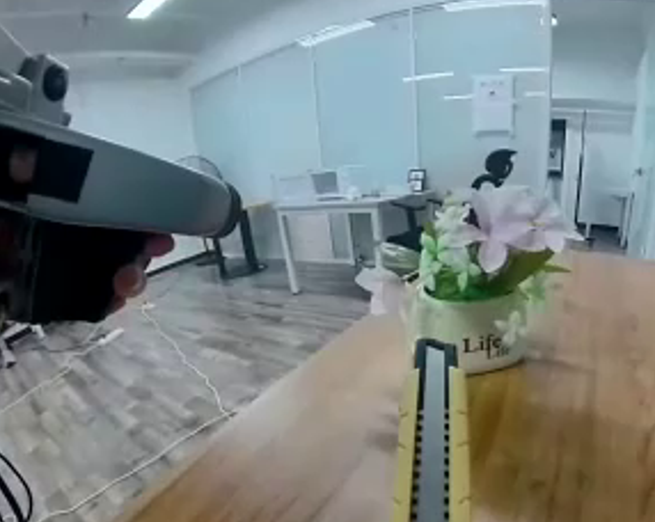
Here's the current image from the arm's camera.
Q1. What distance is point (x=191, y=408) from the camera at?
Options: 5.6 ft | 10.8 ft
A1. 5.6 ft

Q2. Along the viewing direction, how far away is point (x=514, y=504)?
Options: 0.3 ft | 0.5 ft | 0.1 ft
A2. 0.5 ft

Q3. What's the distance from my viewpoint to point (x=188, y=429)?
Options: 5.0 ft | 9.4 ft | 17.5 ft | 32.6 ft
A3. 5.0 ft

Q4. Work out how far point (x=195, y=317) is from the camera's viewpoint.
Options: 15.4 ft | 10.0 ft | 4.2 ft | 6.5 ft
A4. 10.0 ft

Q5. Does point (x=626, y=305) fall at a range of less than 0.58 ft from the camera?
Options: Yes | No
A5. No

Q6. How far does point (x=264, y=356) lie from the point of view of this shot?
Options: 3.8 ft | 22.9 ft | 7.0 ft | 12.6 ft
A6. 7.0 ft

